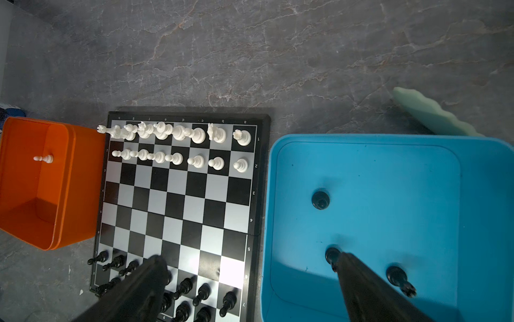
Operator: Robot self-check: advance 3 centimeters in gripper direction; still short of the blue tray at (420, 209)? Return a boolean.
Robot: True
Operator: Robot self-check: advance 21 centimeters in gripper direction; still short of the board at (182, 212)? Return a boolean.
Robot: False
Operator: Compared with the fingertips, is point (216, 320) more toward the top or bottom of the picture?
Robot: Point (216, 320) is closer to the bottom edge than the fingertips.
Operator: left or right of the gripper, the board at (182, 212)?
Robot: Left, that's it.
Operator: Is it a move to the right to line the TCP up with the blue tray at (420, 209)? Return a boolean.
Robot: True
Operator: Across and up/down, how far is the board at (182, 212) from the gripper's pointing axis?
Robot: Move the gripper 9.3 centimeters left and 8.7 centimeters down.
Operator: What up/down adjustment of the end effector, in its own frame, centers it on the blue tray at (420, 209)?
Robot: The gripper should go 3.8 centimeters down.
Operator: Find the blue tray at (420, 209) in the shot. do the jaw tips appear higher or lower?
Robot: In the shot, the jaw tips appear lower than the blue tray at (420, 209).
